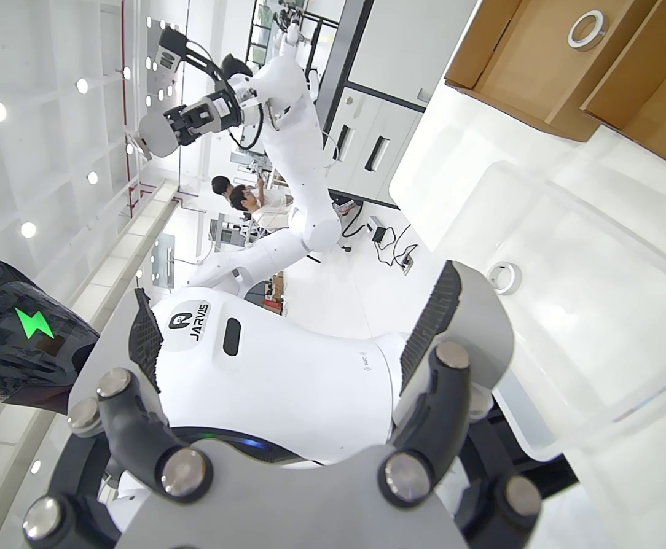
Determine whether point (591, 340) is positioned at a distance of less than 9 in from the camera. no
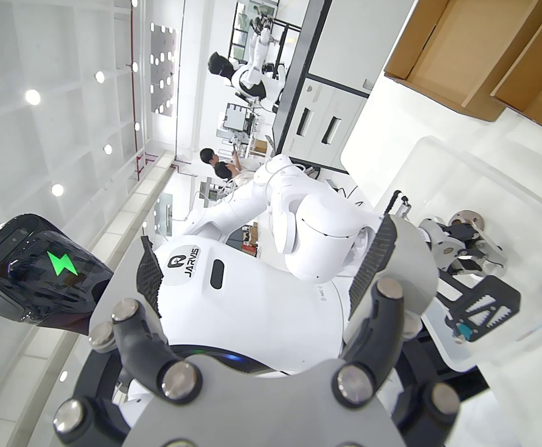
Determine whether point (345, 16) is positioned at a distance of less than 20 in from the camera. no
